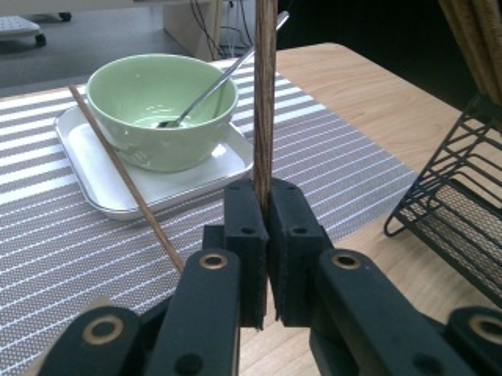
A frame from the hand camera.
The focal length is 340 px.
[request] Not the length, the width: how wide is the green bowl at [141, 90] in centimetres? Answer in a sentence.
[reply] I'd estimate 9.9cm.
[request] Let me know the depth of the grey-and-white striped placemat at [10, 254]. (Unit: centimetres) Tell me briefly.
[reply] 23.0cm, roughly.
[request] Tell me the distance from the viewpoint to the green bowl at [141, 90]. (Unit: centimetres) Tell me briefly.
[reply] Maybe 31.8cm.
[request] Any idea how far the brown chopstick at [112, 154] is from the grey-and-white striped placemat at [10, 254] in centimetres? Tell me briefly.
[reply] Somewhere around 10.2cm.
